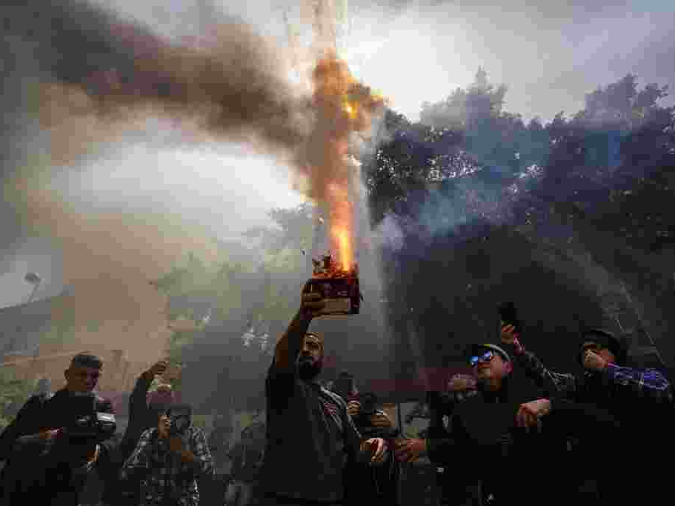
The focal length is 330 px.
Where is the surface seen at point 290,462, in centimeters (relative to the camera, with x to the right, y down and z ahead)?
(-39, 172, 271)

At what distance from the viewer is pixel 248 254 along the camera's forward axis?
3200 centimetres

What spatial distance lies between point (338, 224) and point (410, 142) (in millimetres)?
13623

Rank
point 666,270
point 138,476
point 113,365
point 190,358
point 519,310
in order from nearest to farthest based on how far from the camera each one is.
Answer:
1. point 138,476
2. point 519,310
3. point 666,270
4. point 190,358
5. point 113,365

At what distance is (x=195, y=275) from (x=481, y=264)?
24.5 metres

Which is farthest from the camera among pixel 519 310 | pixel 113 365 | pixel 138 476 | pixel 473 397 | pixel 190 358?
pixel 113 365

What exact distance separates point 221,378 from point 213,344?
10.3 ft

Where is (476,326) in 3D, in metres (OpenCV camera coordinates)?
(7.71, 4.07, 18.03)

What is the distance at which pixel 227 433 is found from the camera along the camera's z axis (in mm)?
24309

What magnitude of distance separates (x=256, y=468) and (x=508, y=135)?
69.4 feet

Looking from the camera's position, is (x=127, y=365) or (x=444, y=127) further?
(x=127, y=365)

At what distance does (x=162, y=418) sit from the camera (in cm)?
578

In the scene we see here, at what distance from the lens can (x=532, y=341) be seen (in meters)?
16.8

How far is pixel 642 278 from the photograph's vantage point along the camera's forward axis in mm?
19714

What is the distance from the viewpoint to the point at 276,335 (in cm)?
2835

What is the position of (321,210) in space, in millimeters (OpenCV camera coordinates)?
(-411, -1143, 8932)

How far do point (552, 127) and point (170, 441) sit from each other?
21.6 metres

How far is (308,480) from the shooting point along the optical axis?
2635 millimetres

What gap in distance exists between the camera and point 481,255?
691 inches

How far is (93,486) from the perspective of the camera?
14.1 meters

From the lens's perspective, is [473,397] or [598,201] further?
[598,201]

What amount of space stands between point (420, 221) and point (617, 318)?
582 inches

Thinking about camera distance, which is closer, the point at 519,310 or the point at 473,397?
the point at 473,397
